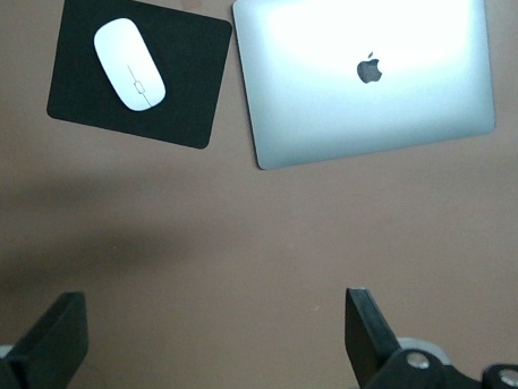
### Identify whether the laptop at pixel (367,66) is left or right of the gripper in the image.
right

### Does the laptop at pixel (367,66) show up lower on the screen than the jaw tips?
no

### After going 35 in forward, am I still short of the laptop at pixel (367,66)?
no

